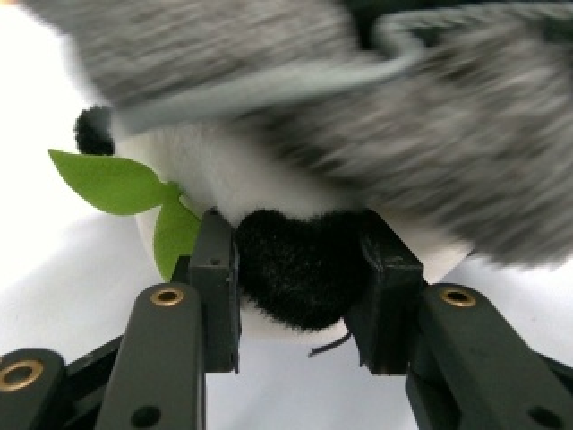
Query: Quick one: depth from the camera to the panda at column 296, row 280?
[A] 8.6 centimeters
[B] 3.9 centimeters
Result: [A]
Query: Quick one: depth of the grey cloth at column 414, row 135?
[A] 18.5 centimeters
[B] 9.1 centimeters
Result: [B]
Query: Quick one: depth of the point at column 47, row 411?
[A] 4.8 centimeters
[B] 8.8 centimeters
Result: [A]
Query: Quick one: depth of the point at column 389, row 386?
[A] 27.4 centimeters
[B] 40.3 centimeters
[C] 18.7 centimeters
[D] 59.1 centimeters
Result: [C]
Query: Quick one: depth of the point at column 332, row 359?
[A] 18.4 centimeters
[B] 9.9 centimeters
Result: [A]
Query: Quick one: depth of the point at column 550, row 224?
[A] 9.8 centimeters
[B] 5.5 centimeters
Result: [A]
